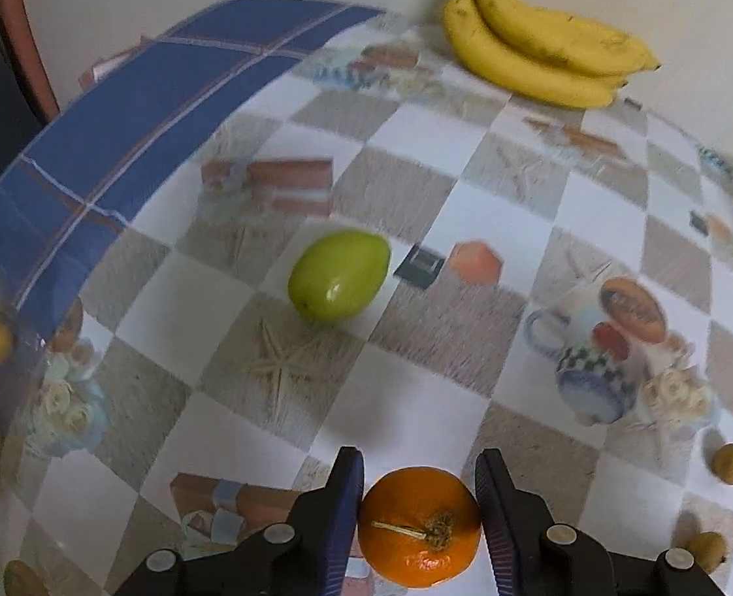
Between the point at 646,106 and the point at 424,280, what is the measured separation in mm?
361

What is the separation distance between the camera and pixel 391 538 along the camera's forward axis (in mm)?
89

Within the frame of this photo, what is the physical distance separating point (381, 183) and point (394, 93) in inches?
4.19

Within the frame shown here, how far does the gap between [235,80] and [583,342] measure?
1.136 ft

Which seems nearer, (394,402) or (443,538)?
(443,538)

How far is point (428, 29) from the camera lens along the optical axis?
36.5 cm

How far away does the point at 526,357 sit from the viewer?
19.2 centimetres

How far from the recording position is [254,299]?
207mm

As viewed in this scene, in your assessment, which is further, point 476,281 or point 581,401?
point 476,281

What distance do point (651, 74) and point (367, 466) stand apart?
0.457 metres

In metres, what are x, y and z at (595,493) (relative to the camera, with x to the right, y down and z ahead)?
(0.112, 0.094, 0.157)

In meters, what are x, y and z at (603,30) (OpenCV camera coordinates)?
(0.207, -0.264, 0.267)

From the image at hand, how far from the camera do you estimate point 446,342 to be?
196mm

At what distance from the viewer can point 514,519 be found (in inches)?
2.86

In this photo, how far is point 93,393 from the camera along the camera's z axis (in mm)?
182

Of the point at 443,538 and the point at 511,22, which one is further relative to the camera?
the point at 511,22

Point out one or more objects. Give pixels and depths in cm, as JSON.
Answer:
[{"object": "orange mandarin", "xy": [419, 525], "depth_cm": 8.9}, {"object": "green fruit", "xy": [340, 283], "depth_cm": 17.6}]

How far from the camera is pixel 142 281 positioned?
0.702 ft
